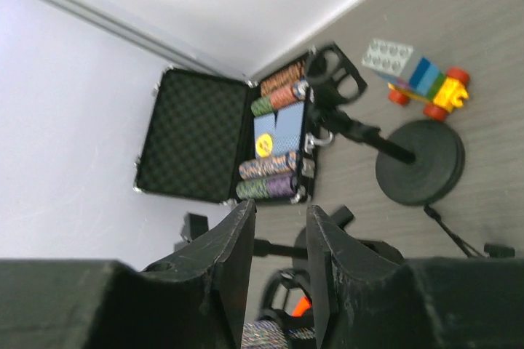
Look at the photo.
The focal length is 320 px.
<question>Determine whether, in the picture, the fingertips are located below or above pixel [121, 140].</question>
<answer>Below.</answer>
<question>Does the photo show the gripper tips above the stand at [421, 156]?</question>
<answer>No.</answer>
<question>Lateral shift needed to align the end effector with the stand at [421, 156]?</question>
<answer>Right by 16.8 centimeters.</answer>
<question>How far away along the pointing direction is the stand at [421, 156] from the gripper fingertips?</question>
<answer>Approx. 17.9 centimeters.</answer>
